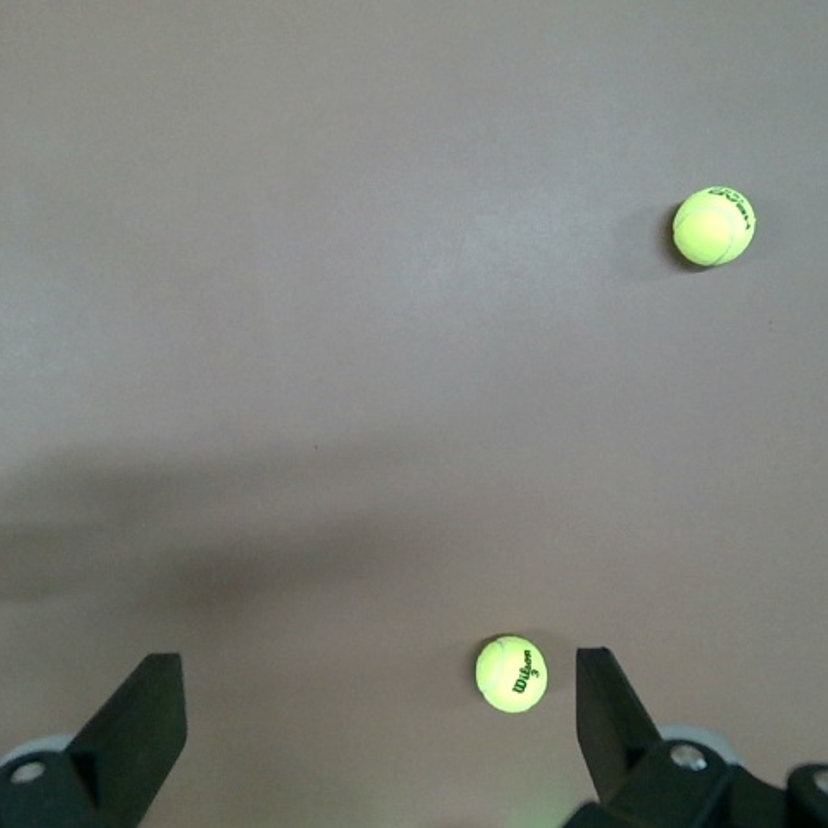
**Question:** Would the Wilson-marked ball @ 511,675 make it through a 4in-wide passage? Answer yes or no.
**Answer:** yes

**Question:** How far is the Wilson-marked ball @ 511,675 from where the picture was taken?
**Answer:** 625mm

